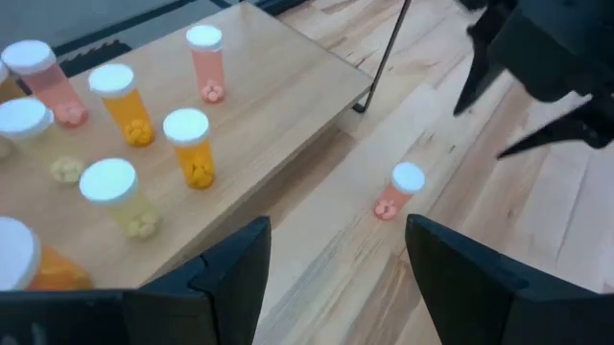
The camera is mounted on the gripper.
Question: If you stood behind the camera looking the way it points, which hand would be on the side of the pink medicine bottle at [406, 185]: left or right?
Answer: Right

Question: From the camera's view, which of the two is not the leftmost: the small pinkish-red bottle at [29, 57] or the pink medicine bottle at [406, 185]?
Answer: The pink medicine bottle

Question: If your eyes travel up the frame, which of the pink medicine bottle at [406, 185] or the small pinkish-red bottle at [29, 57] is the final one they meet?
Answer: The small pinkish-red bottle

